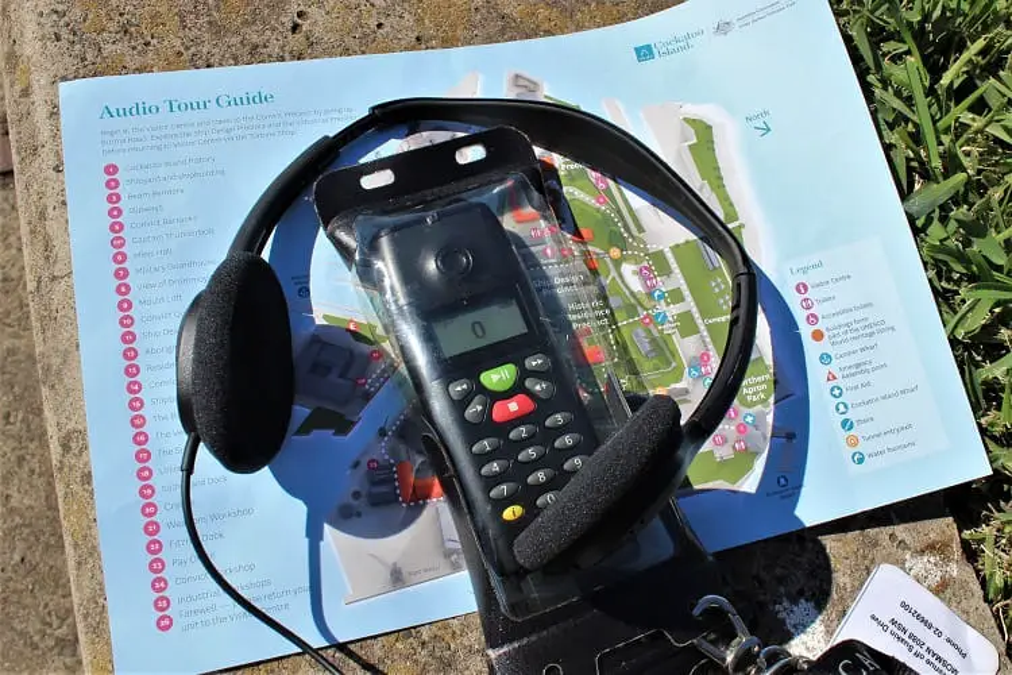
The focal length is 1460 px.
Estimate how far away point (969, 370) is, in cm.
52.6
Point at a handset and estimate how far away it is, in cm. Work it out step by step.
Location: (481, 366)
Edges: (424, 212), (518, 571)
Apparent span = sqrt((518 - 424)**2 + (571 - 212)**2) = 371 px
Physical span ~ 11.7 cm
Distance = focal length * physical span / apparent span = 1460 * 11.7 / 371 = 46.0 cm
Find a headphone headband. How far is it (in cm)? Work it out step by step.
Location: (578, 150)
Edges: (323, 138), (756, 284)
Apparent span = sqrt((756 - 323)**2 + (284 - 138)**2) = 457 px
Physical span ~ 15.7 cm
Distance = focal length * physical span / apparent span = 1460 * 15.7 / 457 = 50.2 cm
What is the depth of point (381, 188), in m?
0.494
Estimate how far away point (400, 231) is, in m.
0.468
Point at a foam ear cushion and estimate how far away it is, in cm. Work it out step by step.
Location: (242, 363)
Edges: (242, 253), (242, 471)
Apparent span = 471 - 253 = 218 px
Physical span ~ 6.7 cm
Distance = focal length * physical span / apparent span = 1460 * 6.7 / 218 = 44.9 cm
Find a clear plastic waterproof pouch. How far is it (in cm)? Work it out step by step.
Location: (493, 339)
Edges: (424, 149), (582, 594)
Apparent span = sqrt((582 - 424)**2 + (594 - 149)**2) = 472 px
Physical span ~ 15.0 cm
Distance = focal length * physical span / apparent span = 1460 * 15.0 / 472 = 46.4 cm
